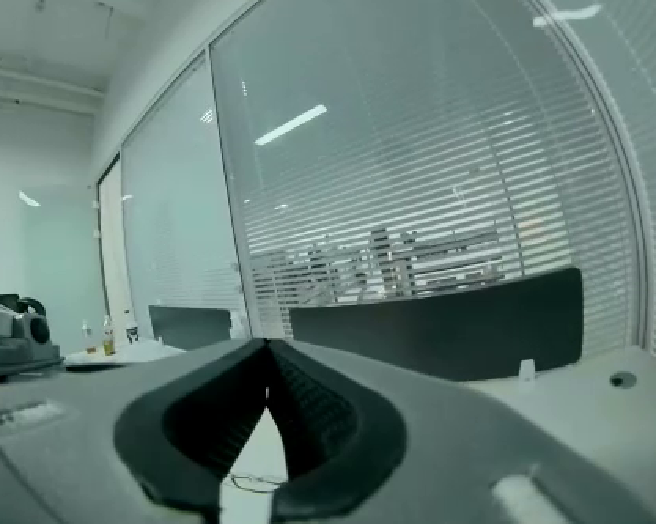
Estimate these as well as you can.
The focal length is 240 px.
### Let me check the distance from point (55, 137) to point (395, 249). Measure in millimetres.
approximately 3141 millimetres

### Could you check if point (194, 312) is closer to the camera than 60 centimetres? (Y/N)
N

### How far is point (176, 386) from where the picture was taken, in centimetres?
approximately 6.5 centimetres

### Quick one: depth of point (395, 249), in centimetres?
approximately 63.0 centimetres

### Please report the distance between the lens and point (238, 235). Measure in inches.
approximately 32.7 inches

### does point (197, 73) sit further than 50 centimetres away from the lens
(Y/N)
Y

